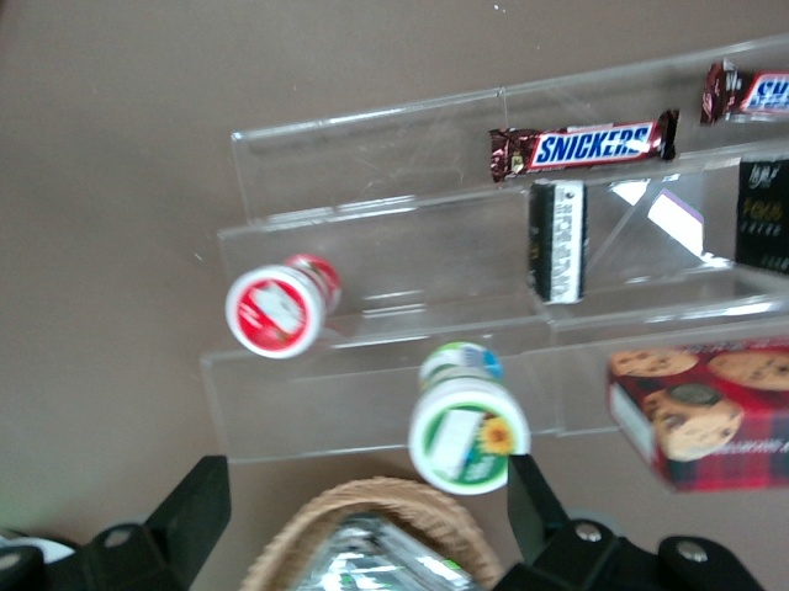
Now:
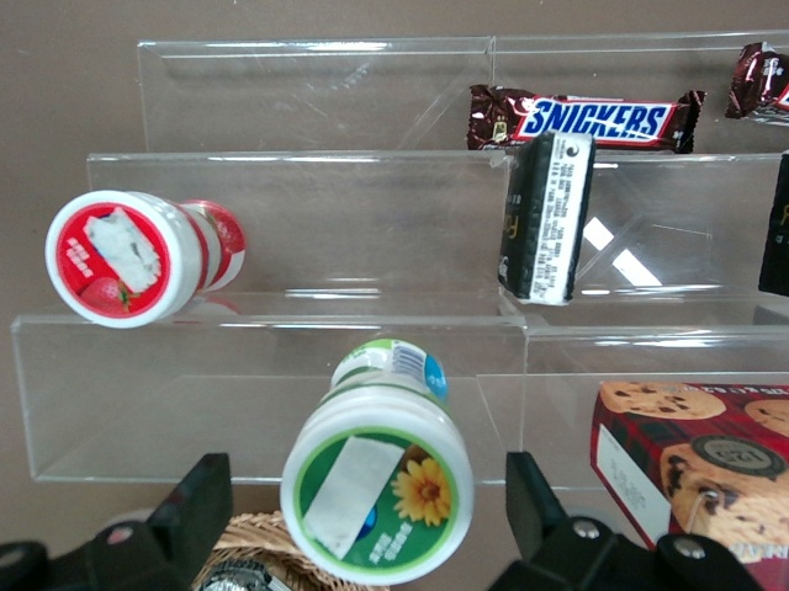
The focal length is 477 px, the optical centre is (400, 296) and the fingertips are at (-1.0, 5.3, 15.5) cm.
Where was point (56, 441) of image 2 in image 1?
[240, 435]
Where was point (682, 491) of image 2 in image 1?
[655, 421]
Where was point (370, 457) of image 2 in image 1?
[461, 420]
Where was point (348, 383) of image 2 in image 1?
[438, 377]
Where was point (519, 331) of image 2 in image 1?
[547, 325]
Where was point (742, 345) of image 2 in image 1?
[719, 315]
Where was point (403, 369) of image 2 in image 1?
[471, 364]
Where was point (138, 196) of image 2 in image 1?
[280, 270]
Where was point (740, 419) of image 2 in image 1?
[701, 371]
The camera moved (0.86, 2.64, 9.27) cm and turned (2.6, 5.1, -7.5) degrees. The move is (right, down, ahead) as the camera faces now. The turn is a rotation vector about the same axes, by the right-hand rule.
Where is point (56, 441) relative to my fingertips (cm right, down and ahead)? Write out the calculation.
Same point in image 1: (240, 435)
Lens distortion: small
Without the rotation = (240, 435) rotated by (-2.6, -5.1, 7.5) degrees = (169, 438)
Parallax in x = 169 - 56 = 113 px
Pixels from centre = 169 - 400 = -231 px
Depth = (focal length * move right - pixels from centre * move ahead) / parallax = (477 * 0.86 - (-231) * 9.27) / 113 = (410.22 - (-2141.37)) / 113 = 2551.59 / 113 = 22.6 cm
Right of the camera ~ -16.5 cm
Down from the camera ~ 7.0 cm
Offset = (right, down, depth) - fingertips = (-16.5, 7.0, 22.6) - (-1.0, 5.3, 15.5) = (-15.5, 1.7, 7.1) cm
Is that point where the fingertips would close? no
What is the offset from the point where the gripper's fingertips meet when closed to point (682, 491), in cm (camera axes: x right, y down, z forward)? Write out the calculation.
Same point in image 1: (655, 421)
Lens distortion: small
Without the rotation = (655, 421) rotated by (-2.6, -5.1, 7.5) degrees = (587, 468)
Parallax in x = 587 - 682 = -95 px
Pixels from centre = 587 - 400 = 187 px
Depth = (focal length * move right - pixels from centre * move ahead) / parallax = (477 * 0.86 - 187 * 9.27) / (-95) = (410.22 - 1733.49) / (-95) = -1323.27 / (-95) = 13.9 cm
Right of the camera = (x - centre x) * depth / focal length = (682 - 400) * 13.9 / 477 = 8.2 cm
Down from the camera = (y - centre y) * depth / focal length = (491 - 296) * 13.9 / 477 = 5.7 cm
Offset = (right, down, depth) - fingertips = (8.2, 5.7, 13.9) - (-1.0, 5.3, 15.5) = (9.2, 0.4, -1.6) cm
Is that point where the fingertips would close? no
